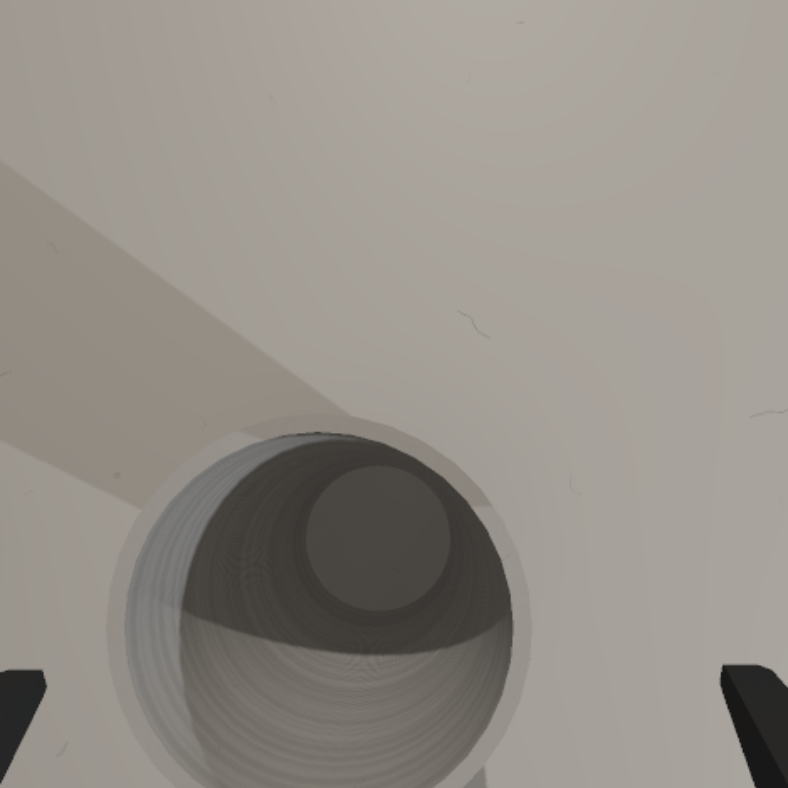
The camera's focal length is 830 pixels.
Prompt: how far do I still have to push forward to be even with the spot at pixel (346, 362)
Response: Approximately 5.6 in.

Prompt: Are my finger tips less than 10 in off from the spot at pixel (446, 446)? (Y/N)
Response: Y.

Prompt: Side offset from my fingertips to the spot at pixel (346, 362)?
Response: 0.8 in left.

